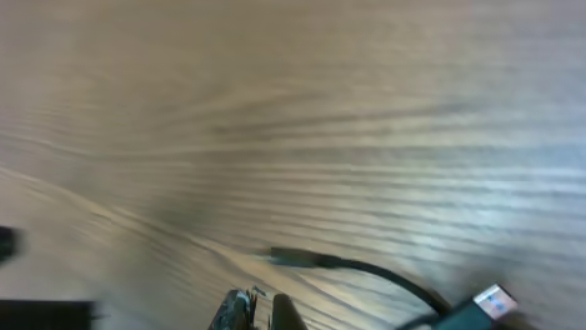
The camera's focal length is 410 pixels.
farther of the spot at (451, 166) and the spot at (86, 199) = spot at (86, 199)
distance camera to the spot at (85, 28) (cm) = 45
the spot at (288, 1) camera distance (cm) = 30
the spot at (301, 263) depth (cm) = 26
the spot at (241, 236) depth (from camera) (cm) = 29
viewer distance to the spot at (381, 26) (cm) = 26
